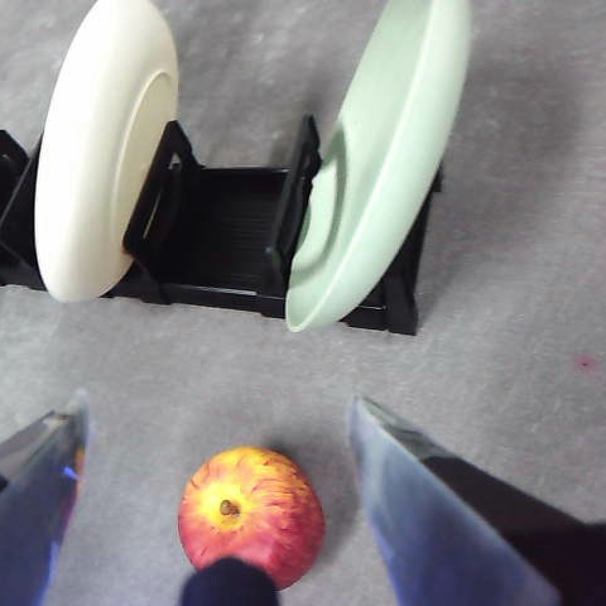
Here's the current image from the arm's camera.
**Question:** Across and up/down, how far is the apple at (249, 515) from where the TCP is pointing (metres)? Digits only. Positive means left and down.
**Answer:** [-0.014, 0.121]

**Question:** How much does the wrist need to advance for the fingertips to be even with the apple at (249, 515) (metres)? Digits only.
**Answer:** 0.100

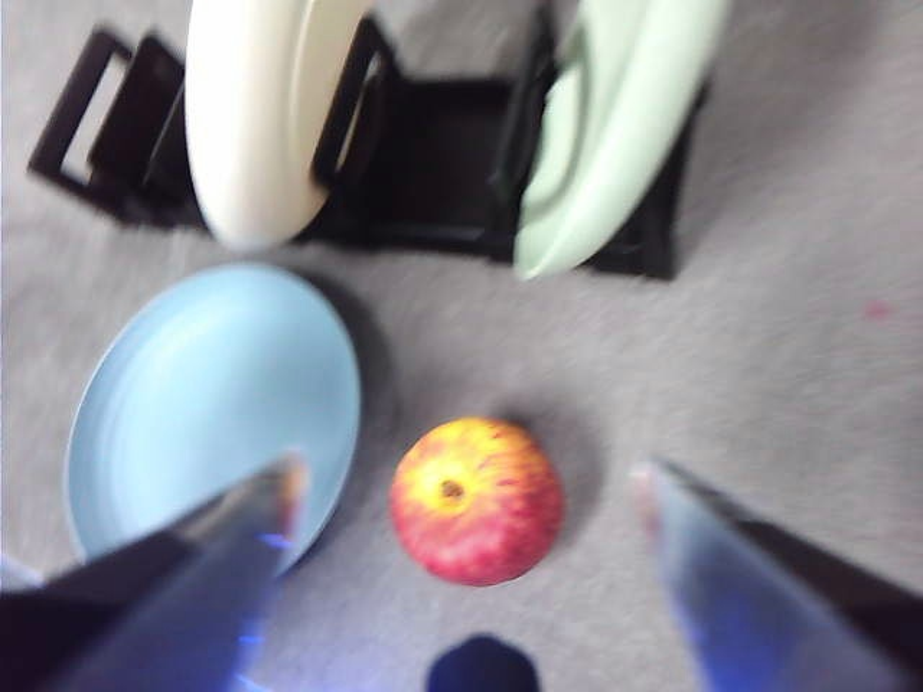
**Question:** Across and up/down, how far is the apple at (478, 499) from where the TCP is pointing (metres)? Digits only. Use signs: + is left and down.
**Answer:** [-0.002, 0.077]

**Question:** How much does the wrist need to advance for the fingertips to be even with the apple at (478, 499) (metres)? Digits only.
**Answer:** 0.101

